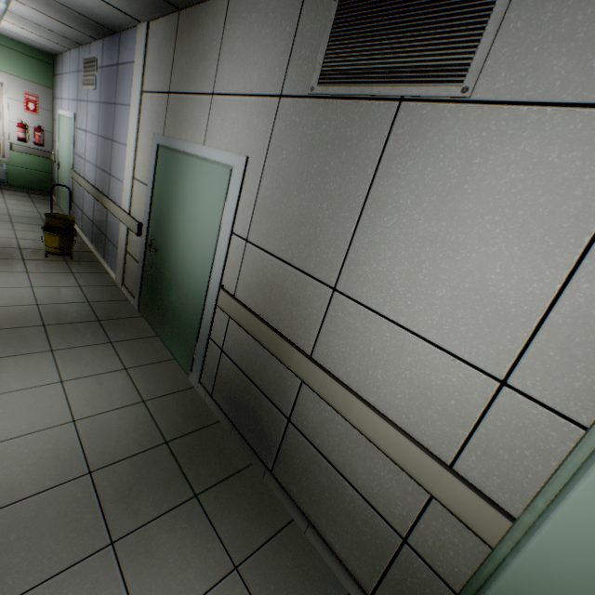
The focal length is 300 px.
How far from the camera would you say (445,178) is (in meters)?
1.32

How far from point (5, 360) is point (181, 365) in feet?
4.79

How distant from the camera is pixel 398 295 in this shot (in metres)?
1.49

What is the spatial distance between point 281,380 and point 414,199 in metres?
1.44

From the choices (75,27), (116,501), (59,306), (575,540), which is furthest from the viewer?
(75,27)

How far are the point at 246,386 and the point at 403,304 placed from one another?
4.89 feet

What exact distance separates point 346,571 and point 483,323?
66.5 inches

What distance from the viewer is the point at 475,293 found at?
4.12 ft

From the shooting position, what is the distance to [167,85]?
312 cm

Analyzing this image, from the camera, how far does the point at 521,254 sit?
1.14 metres

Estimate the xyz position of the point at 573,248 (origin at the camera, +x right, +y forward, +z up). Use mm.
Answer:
(966, 1043, 171)

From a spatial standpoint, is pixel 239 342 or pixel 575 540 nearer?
pixel 575 540

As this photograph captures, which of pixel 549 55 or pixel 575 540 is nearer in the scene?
pixel 575 540

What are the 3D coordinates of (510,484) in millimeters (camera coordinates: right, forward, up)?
(863, 1203, -758)

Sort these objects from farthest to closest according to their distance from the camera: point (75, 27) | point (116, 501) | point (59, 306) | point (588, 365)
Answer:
point (75, 27) → point (59, 306) → point (116, 501) → point (588, 365)

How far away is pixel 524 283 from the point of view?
114 cm

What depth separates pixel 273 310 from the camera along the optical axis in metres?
2.14

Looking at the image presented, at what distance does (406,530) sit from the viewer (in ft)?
4.99

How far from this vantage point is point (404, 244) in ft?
4.78

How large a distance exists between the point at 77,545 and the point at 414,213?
2478mm

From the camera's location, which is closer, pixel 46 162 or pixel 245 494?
pixel 245 494

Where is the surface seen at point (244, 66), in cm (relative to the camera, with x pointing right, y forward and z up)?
(-40, 224, 174)

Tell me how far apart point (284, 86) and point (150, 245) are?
95.3 inches
